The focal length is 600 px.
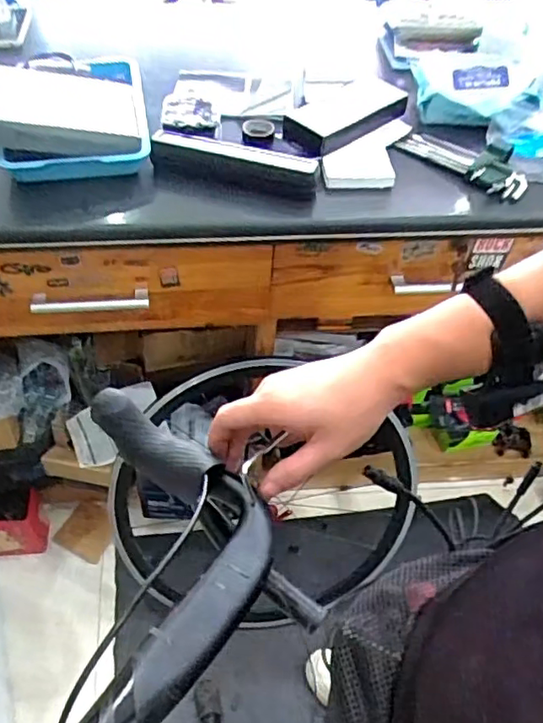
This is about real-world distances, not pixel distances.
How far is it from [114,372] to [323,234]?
63.7 centimetres

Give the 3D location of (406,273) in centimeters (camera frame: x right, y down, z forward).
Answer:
(22.4, -14.5, 103.2)

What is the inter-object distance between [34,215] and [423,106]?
0.69 m

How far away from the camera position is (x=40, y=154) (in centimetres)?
85.5

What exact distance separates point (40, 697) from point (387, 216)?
1214 mm

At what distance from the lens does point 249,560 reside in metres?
0.39

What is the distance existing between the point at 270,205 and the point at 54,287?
0.36 meters

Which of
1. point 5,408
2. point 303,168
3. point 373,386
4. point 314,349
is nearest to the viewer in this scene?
point 373,386

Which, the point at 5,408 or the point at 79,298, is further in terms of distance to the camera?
the point at 5,408

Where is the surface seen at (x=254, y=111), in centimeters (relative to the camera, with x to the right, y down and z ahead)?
(-3.2, -43.4, 108.0)

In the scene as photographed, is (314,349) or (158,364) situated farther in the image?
(314,349)

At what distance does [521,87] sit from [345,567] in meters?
1.02

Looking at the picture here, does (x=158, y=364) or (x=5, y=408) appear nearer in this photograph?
(x=5, y=408)

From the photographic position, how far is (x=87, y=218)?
2.863 feet

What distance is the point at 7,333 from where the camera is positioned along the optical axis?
100.9 cm

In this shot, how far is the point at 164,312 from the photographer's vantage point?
3.279 ft

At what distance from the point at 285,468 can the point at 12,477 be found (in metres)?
1.06

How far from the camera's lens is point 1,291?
36.91 inches

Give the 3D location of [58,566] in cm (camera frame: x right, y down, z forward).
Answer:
(-52.0, 50.1, 140.9)

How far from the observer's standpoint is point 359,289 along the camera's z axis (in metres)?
1.04

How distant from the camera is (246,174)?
92.2cm

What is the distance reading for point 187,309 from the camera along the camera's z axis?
100.7cm

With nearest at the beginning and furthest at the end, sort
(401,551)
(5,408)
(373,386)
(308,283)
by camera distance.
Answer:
1. (373,386)
2. (308,283)
3. (5,408)
4. (401,551)
